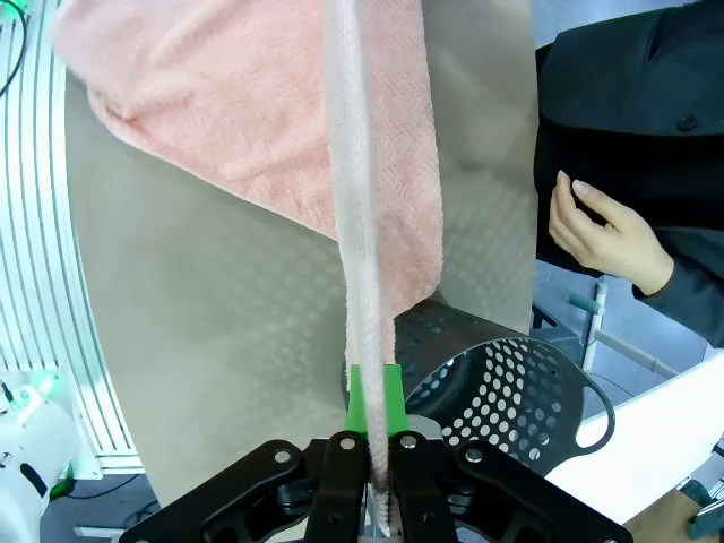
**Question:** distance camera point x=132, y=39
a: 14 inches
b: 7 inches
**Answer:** a

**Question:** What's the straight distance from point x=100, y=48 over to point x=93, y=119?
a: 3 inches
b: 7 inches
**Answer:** a

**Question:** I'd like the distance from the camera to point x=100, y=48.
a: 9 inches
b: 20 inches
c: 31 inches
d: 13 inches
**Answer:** d

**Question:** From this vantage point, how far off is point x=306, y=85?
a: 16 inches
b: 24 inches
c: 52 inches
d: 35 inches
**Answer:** a

